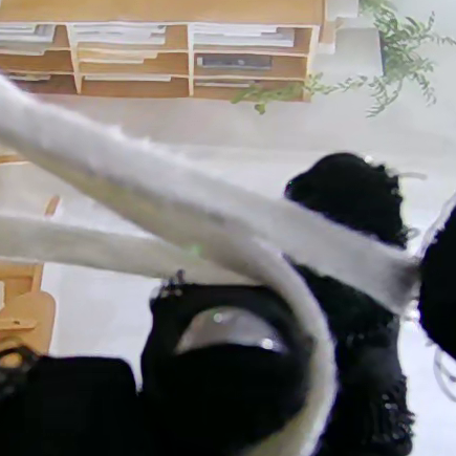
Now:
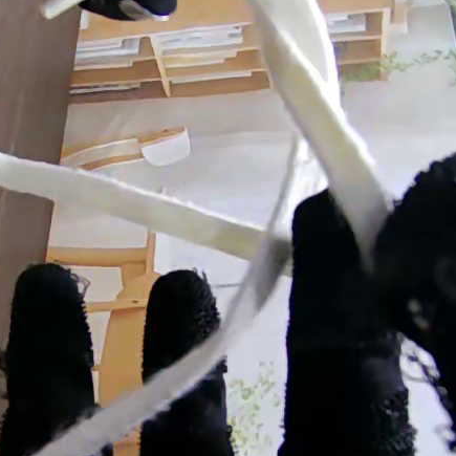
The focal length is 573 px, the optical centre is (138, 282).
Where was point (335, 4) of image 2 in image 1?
[264, 15]
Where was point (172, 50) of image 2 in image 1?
[88, 43]
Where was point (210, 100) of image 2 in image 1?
[123, 103]
